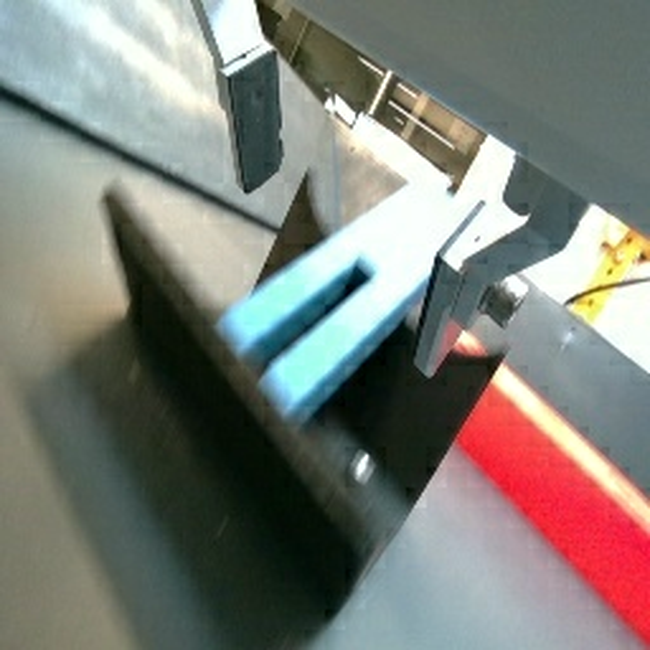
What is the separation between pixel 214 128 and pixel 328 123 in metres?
0.320

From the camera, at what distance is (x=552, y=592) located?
0.229 m

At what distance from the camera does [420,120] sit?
2.703m

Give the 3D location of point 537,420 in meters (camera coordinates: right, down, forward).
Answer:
(0.169, 0.055, 0.304)

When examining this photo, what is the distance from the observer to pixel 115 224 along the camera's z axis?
12.9 centimetres

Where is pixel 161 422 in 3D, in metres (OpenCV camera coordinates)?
(-0.051, 0.024, 0.130)

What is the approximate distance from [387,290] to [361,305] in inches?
0.60

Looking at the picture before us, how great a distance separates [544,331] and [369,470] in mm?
482

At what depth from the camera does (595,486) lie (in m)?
0.282

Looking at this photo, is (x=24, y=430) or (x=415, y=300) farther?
(x=415, y=300)

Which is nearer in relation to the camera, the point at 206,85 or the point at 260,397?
the point at 260,397

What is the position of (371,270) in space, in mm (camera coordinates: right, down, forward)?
(24, -18, 174)

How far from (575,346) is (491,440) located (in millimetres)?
301

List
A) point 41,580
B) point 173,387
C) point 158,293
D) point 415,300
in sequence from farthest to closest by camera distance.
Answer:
point 415,300 → point 173,387 → point 158,293 → point 41,580

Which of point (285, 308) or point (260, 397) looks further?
point (285, 308)

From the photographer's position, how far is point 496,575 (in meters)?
0.202

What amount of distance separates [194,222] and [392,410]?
0.204 meters

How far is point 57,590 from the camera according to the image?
3.07 inches

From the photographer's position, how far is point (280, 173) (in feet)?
1.705

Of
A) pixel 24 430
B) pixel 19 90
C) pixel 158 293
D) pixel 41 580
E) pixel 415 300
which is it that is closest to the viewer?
pixel 41 580

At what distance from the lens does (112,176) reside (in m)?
0.271

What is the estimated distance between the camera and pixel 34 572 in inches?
3.06
